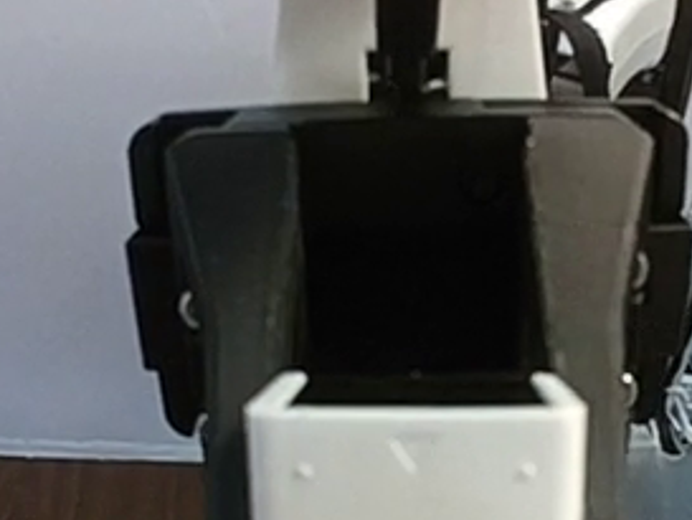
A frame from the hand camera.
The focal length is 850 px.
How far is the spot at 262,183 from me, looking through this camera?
Around 12.0 cm.
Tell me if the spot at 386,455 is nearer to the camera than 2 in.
no
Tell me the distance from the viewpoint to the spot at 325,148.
Approximately 13.5 cm.
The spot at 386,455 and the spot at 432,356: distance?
Roughly 8.6 cm in a straight line.
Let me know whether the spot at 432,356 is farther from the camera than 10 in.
no
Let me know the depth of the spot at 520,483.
That's 6.8 cm.
